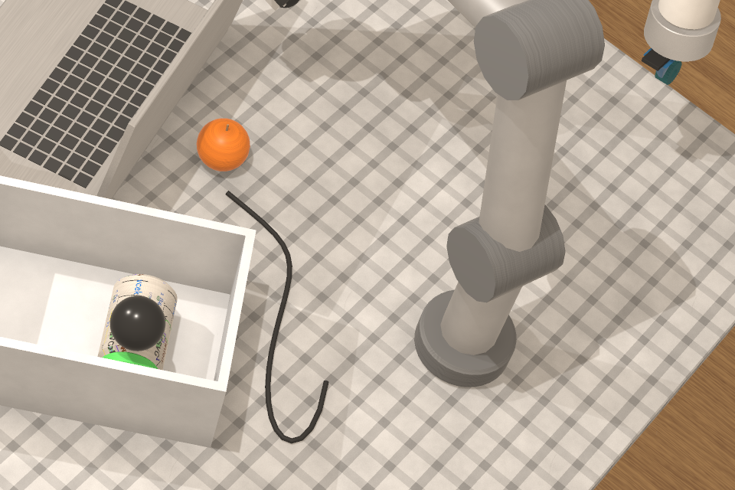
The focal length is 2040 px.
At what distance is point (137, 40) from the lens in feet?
7.863

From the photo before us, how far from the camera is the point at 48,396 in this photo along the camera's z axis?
208.7 centimetres

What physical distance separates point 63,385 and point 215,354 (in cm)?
19.5

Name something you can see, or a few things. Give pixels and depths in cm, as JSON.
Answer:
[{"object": "laptop", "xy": [96, 83], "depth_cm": 235.0}]

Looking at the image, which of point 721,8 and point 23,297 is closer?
point 23,297

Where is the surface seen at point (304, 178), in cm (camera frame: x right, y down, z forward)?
(-7.3, -7.7, 235.0)

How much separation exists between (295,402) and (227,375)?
6.15 inches

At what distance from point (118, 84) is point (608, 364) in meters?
0.646

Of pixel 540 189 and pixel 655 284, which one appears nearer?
pixel 540 189

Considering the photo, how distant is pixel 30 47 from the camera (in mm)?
2362

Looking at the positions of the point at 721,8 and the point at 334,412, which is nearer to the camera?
the point at 334,412

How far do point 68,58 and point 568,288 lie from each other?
2.083 ft

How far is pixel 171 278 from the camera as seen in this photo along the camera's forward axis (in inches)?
87.71

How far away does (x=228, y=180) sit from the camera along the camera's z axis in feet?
7.637

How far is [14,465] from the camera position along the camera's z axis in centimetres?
207.9

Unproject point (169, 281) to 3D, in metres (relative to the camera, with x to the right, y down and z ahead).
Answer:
(-0.217, 0.040, 2.233)

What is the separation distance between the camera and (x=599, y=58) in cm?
191.2

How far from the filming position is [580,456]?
221.6 cm
